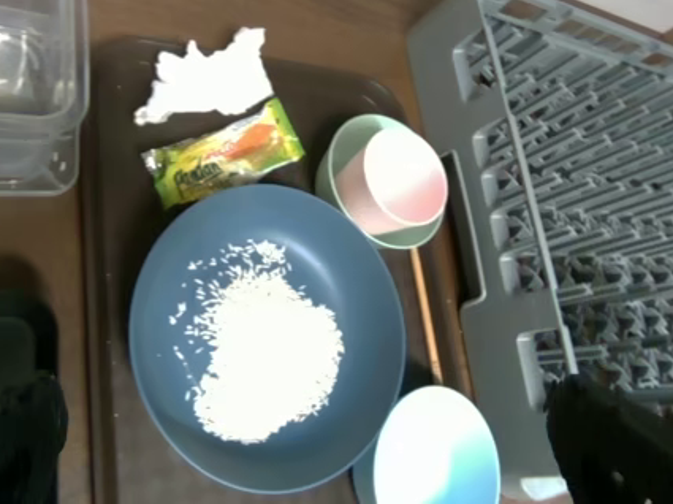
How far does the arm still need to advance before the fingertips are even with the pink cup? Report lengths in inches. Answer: 11.5 inches in the pointing direction.
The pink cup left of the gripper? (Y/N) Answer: N
